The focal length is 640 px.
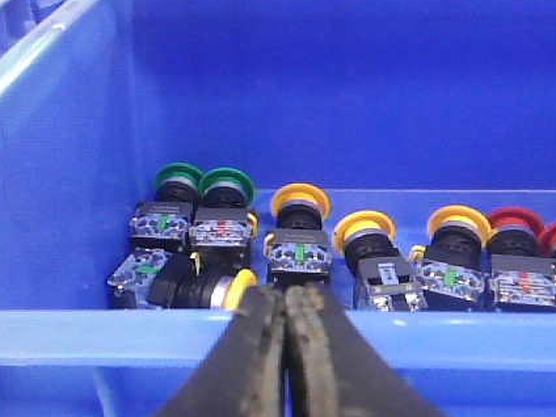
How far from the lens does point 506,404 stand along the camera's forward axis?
0.486ft

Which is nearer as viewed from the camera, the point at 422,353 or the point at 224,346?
the point at 224,346

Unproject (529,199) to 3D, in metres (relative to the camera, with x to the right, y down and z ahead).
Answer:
(0.174, -0.006, 0.449)

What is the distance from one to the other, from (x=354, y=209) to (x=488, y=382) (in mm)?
305

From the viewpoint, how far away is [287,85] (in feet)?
1.374

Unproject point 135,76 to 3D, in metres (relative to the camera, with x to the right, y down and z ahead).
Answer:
(-0.089, -0.083, 0.403)

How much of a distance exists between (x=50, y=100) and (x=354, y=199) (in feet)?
0.762

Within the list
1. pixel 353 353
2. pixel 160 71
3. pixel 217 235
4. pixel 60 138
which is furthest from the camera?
pixel 160 71

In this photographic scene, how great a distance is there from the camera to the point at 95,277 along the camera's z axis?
331 mm

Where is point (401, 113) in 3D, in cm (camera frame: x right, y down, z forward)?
(8.3, -6.3, 42.8)

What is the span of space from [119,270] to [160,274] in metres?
0.024

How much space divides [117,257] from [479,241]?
205 mm

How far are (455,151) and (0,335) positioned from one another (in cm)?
36.1

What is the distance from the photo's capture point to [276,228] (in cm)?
38.0

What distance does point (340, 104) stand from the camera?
16.74 inches

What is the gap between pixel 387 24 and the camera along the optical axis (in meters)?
0.395

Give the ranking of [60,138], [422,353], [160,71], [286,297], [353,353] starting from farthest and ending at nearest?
[160,71], [60,138], [422,353], [286,297], [353,353]

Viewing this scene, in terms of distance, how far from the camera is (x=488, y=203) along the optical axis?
17.55 inches

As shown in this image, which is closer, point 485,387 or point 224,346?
point 224,346

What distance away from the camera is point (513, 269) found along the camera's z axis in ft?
1.138

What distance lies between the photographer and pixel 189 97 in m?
0.424

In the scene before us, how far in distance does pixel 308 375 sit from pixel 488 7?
0.356m

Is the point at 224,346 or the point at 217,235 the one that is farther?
the point at 217,235
